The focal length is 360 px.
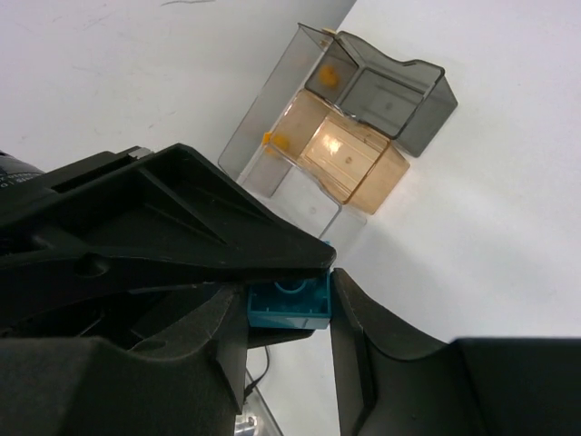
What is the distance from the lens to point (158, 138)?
1.889 feet

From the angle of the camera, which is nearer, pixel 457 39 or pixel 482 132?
pixel 482 132

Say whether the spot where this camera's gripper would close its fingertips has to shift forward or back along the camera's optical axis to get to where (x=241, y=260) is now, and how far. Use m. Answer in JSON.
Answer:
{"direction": "back", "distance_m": 0.027}

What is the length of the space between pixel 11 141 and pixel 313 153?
1.310 ft

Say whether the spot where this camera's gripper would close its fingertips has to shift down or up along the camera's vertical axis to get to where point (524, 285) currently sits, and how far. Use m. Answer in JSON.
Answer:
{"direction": "down", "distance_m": 0.033}

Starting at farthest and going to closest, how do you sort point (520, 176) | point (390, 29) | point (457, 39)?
point (390, 29) → point (457, 39) → point (520, 176)

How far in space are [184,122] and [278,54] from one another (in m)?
0.195

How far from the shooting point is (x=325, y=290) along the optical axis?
5.33 inches

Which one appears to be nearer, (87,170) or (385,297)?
(87,170)

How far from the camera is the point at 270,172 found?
1.625 ft

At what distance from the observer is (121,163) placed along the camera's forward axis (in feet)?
0.456

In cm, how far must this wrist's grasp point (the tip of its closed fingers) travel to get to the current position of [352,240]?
28.2

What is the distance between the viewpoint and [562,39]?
13.07 inches

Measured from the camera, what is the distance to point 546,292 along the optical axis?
296mm

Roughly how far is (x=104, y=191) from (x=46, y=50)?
43.8cm

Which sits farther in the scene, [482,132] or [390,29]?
[390,29]

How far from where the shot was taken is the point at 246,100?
62.2 cm

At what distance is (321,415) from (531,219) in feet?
0.969

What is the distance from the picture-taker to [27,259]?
9.3 centimetres

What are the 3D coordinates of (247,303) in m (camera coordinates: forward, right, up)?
(0.123, -0.016, -0.029)

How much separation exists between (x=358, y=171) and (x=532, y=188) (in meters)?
0.185

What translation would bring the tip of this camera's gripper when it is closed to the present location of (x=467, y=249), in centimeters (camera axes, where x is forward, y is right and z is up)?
(19.4, 16.8, -0.5)

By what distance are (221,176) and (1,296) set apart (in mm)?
80

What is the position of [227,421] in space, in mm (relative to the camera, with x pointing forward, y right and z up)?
(86, -16, -49)

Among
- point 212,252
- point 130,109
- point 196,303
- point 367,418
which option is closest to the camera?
point 367,418

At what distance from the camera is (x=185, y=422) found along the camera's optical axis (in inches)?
2.39

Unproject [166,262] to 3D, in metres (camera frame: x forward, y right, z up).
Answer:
(0.108, -0.039, -0.013)
